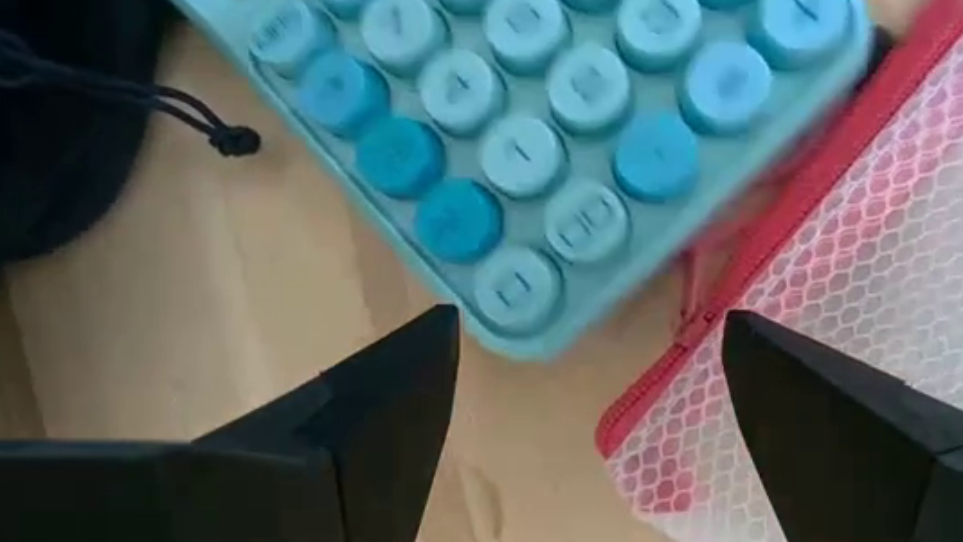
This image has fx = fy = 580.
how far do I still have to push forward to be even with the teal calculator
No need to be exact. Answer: 2 inches
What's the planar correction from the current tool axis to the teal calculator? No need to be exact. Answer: left 0 inches, up 2 inches
